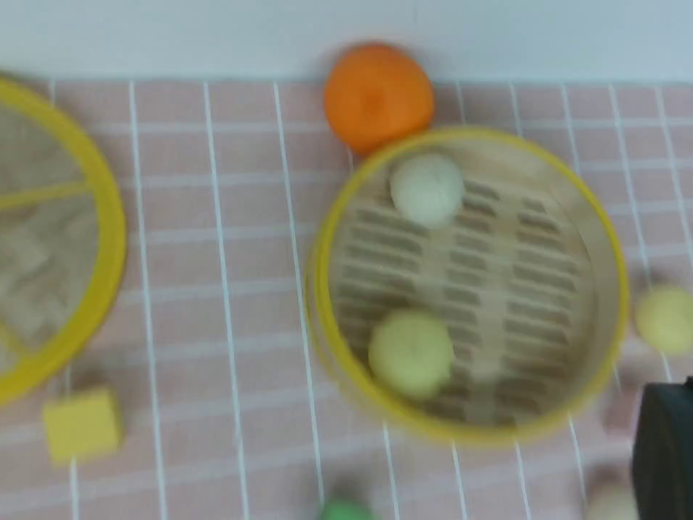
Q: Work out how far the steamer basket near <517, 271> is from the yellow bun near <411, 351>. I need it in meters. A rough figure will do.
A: Around 0.11 m, point to point.
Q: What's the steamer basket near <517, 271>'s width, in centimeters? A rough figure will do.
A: About 21 cm across.
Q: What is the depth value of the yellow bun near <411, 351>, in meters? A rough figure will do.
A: Depth: 0.40 m.
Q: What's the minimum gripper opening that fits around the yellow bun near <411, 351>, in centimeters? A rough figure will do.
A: 5 cm, roughly.
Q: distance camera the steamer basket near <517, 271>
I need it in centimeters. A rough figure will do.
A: That's 47 cm.
